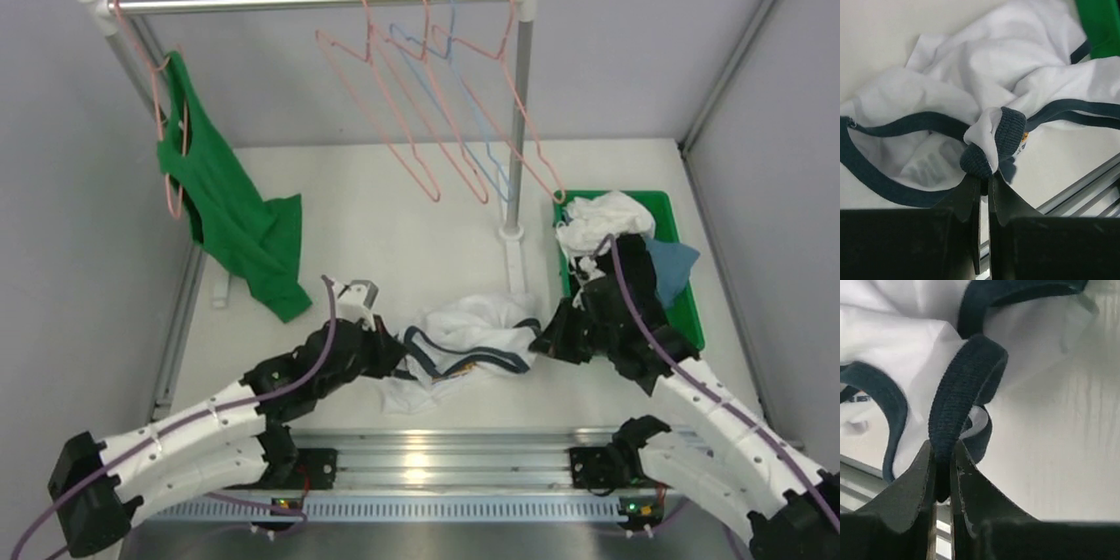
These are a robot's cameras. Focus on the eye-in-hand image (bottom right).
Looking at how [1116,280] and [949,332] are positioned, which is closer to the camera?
[949,332]

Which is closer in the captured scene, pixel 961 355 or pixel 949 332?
pixel 961 355

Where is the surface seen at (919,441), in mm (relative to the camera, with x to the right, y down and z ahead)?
(-31, 10, 175)

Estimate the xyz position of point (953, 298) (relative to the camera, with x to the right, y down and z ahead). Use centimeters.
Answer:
(-1.5, -6.6, 18.3)

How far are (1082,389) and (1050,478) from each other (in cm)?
7.0

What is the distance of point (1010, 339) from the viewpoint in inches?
7.93

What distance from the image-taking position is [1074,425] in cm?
22.7

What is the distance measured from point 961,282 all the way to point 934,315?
0.023m

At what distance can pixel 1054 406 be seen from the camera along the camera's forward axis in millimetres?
228

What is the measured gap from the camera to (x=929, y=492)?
0.091 metres

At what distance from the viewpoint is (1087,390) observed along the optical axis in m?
0.214

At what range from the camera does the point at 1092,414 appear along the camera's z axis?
0.218 metres

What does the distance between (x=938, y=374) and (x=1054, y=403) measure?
0.091m

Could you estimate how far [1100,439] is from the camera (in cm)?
22.2

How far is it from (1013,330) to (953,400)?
0.299ft

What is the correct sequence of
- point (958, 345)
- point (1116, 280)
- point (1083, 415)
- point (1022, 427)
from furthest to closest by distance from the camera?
point (1022, 427), point (1083, 415), point (1116, 280), point (958, 345)

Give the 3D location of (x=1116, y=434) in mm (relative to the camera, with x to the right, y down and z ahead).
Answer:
(81, 8, 216)

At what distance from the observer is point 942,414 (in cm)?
12.6

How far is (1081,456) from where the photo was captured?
0.761 ft

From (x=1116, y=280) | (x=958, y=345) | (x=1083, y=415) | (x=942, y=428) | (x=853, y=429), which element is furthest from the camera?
(x=853, y=429)

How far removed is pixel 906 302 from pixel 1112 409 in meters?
0.134

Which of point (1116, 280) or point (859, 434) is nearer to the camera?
point (1116, 280)

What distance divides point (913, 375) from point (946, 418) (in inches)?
2.53
